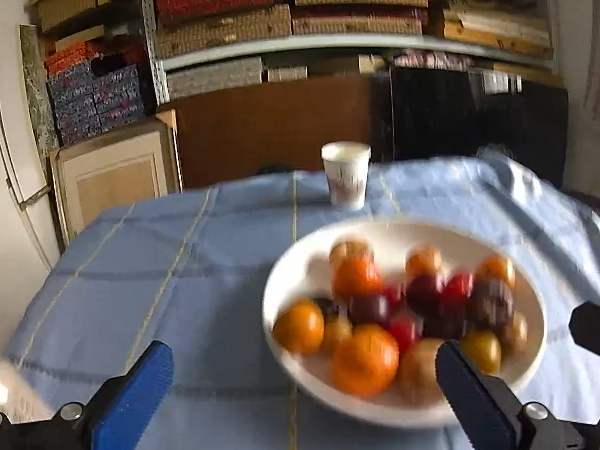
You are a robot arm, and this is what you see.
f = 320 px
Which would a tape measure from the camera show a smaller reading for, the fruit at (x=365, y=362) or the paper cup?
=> the fruit
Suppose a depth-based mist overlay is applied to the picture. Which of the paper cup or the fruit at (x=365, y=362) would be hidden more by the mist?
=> the paper cup
